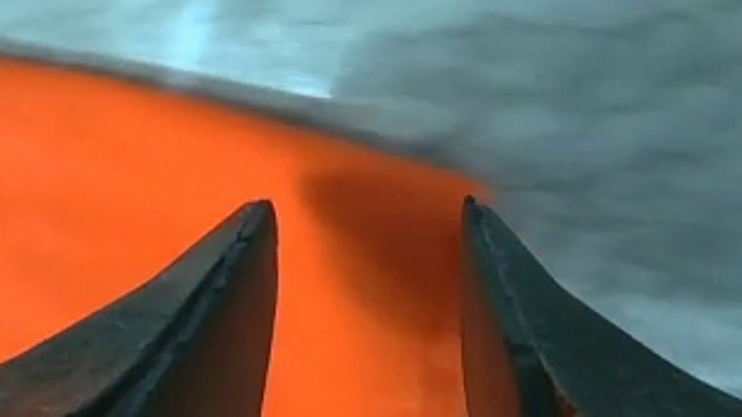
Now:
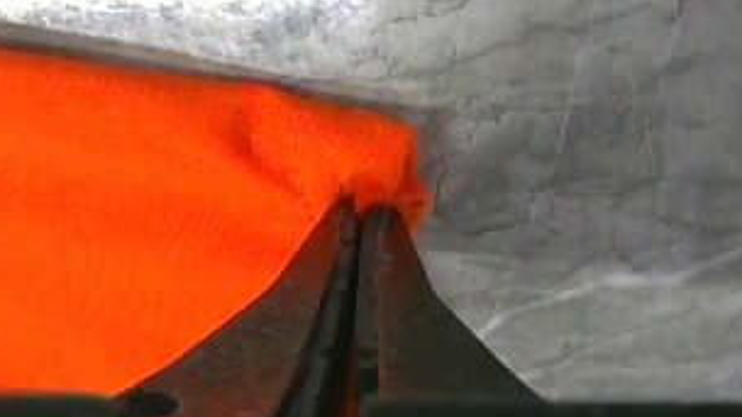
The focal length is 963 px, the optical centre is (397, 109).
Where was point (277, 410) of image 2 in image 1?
on the gripper
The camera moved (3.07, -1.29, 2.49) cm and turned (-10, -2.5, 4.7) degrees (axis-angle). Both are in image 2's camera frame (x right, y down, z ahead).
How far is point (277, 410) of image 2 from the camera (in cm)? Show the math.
Match in image 1: it moves with the camera, so can't triangulate
Estimated depth ≈ 7.3 cm
